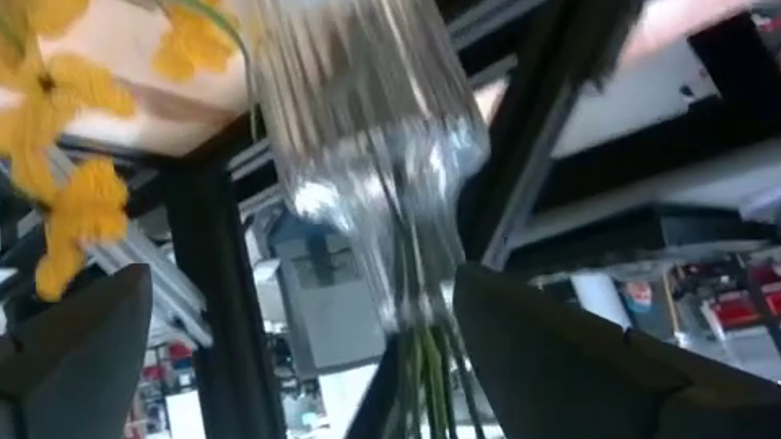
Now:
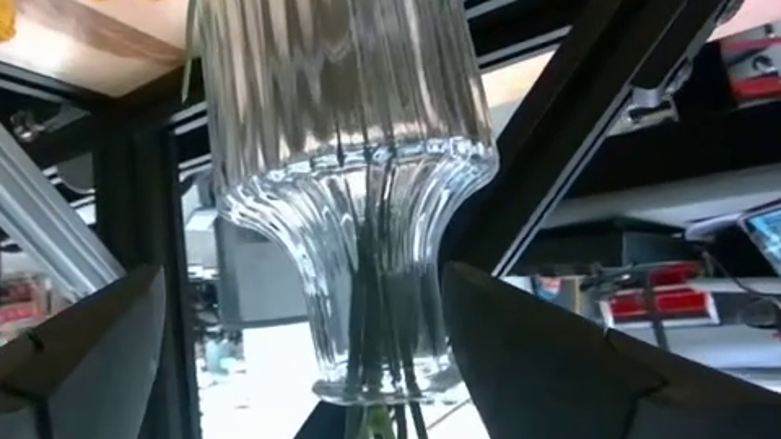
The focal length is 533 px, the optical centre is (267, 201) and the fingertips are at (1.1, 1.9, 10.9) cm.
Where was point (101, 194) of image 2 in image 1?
[179, 238]
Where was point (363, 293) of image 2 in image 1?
[402, 246]
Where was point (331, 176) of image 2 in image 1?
[363, 157]
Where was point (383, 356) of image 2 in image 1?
[422, 294]
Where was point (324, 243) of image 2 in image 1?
[366, 213]
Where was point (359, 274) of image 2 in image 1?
[397, 232]
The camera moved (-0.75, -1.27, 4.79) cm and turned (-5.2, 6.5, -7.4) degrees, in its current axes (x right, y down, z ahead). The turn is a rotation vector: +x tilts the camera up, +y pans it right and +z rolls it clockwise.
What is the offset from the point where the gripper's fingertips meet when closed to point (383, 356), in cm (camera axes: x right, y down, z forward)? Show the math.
Same point in image 1: (422, 294)
Lens distortion: small
With the camera's turn undone = (422, 294) rotated by (5.2, -6.5, 7.4) degrees = (347, 258)
Parallax in y = 258 - 356 = -98 px
Pixels from centre = 258 - 201 = 57 px
Depth = (focal length * move down - pixels from centre * move ahead) / parallax = (533 * (-1.27) - 57 * 4.79) / (-98) = (-676.91 - 273.03) / (-98) = -949.94 / (-98) = 9.7 cm
Right of the camera = (x - centre x) * depth / focal length = (383 - 267) * 9.7 / 533 = 2.1 cm
Down from the camera = (y - centre y) * depth / focal length = (356 - 201) * 9.7 / 533 = 2.8 cm
Offset = (right, down, depth) - fingertips = (2.1, 2.8, 9.7) - (1.1, 1.9, 10.9) = (1.0, 0.9, -1.2) cm
Is that point where the fingertips would close? yes
